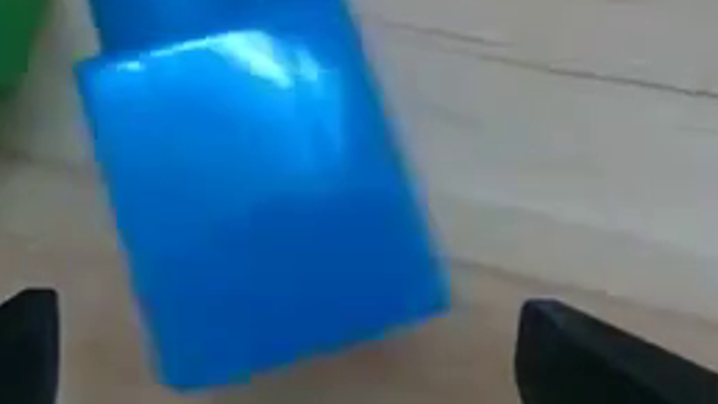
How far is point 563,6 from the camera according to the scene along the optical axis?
0.443ft

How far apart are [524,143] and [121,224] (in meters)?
0.06

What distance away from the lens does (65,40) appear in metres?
0.13

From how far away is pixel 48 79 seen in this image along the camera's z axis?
12.9cm

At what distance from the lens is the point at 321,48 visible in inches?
3.98

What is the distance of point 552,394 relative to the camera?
102 mm

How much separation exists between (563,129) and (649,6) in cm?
2.2

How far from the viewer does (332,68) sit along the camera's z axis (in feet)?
0.33

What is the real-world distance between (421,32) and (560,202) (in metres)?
0.03

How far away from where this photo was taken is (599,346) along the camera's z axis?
96 mm

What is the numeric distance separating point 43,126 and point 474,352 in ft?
0.23

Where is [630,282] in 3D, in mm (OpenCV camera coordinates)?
(36, 11, 133)

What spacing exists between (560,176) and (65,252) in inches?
2.80

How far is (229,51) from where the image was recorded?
99mm

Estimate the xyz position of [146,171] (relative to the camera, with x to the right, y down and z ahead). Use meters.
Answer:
(-0.023, -0.003, 0.097)

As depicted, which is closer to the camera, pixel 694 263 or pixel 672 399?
pixel 672 399

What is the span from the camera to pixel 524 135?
13.3 centimetres

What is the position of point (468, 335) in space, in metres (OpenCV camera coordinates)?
(0.014, 0.018, 0.130)
